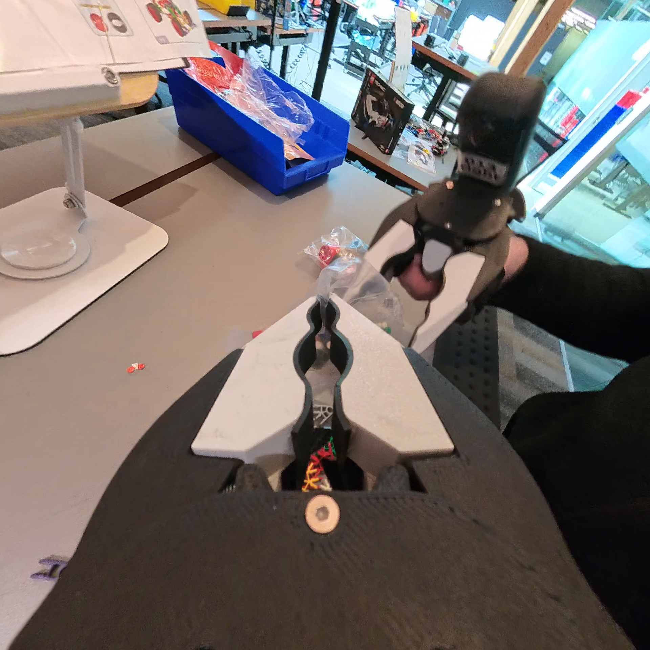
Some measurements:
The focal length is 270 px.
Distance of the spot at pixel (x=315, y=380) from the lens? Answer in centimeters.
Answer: It's about 32.8 cm away.
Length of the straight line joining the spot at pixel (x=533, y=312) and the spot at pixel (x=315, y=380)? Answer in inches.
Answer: approx 10.7 in
